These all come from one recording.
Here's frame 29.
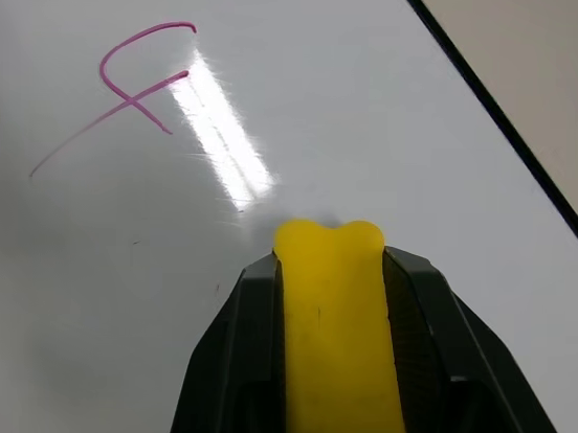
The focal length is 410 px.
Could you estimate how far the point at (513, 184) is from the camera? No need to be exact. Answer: 0.13 m
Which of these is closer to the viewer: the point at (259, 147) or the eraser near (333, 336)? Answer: the eraser near (333, 336)
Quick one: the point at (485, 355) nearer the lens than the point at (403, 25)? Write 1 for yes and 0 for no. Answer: 1
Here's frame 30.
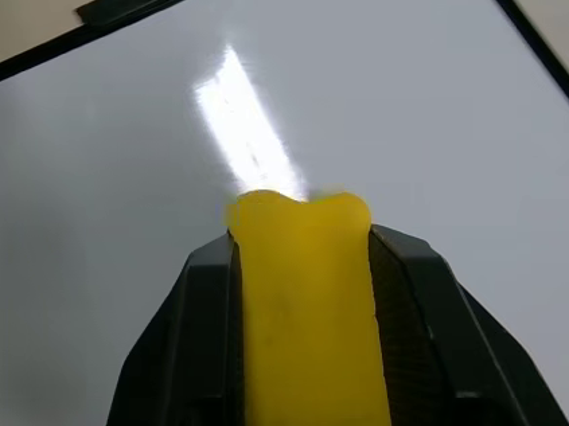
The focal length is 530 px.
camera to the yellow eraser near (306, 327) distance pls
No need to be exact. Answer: 0.09 m
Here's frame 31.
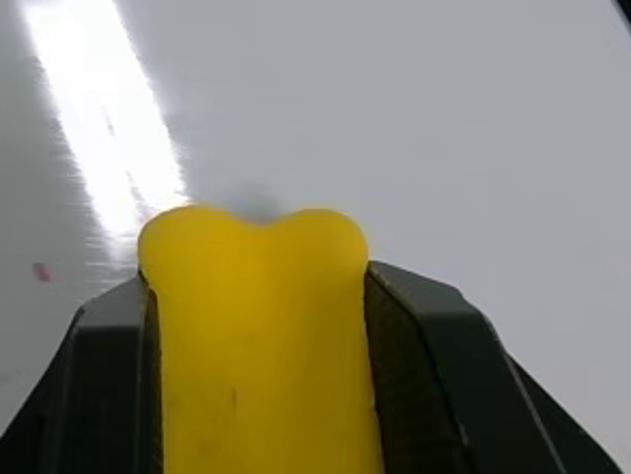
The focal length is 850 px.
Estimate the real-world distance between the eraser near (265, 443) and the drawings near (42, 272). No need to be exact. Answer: 0.05 m
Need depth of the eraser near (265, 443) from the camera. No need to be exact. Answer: 0.09 m
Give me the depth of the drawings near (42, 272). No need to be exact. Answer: 0.12 m
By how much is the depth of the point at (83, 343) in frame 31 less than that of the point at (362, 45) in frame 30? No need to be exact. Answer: 0.06 m
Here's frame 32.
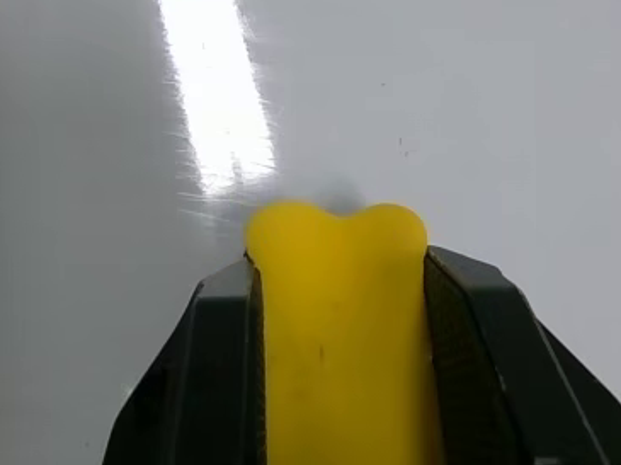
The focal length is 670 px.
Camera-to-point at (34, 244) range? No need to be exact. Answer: 0.11 m
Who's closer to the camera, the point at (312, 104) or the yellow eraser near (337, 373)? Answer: the yellow eraser near (337, 373)
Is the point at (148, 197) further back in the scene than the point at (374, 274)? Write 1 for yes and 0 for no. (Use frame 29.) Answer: 1
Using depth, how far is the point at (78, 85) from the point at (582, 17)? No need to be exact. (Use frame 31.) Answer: 0.08 m
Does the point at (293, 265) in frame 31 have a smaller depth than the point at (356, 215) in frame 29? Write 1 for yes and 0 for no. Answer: 1
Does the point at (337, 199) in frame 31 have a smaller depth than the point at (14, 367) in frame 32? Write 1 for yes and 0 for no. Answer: 0
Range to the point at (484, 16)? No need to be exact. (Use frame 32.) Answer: 0.13 m
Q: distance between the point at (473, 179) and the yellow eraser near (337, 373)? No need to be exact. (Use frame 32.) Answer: 0.05 m
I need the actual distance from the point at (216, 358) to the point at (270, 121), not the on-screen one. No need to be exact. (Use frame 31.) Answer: 0.05 m
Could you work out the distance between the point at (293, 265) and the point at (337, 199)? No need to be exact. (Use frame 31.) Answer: 0.03 m
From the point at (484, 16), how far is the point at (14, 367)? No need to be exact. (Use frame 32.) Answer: 0.11 m
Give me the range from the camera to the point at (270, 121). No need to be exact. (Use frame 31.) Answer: 0.13 m
